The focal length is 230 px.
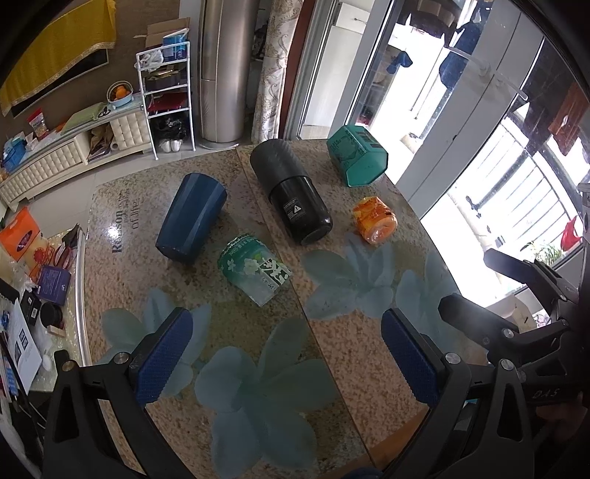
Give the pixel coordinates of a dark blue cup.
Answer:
[192, 218]

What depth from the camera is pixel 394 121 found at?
1.777 m

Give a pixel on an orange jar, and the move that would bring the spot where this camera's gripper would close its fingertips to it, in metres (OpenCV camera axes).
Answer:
(374, 219), offset (0.133, -0.075, 0.208)

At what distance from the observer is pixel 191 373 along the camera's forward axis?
9.23 inches

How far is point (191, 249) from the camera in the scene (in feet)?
0.903

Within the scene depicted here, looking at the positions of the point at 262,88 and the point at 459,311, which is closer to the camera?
the point at 459,311

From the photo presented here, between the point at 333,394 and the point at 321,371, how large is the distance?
3.9cm

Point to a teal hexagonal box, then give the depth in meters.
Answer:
(356,155), 0.380 meters

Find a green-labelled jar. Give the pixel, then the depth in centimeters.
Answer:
[254, 268], 25.6 centimeters

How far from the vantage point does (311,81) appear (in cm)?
129.3

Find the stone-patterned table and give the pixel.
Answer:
(350, 339)

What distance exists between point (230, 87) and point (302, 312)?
1.508 meters

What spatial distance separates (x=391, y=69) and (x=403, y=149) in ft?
3.871

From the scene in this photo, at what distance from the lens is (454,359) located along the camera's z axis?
0.203 feet

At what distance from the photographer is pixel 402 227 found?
0.423 metres

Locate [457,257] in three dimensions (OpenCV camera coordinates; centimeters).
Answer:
(138.9, 10.6, 151.3)

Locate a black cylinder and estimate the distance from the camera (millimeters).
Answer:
(291, 195), 317 millimeters

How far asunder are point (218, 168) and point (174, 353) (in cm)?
39.4

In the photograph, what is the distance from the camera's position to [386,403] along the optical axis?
0.817 feet

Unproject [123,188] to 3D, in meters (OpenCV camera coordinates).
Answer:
(-0.331, -0.111, 0.349)

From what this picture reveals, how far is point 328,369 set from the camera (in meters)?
0.268

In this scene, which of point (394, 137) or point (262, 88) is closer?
point (262, 88)

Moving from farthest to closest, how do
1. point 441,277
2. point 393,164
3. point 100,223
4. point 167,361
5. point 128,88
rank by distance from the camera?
point 393,164 → point 128,88 → point 441,277 → point 100,223 → point 167,361
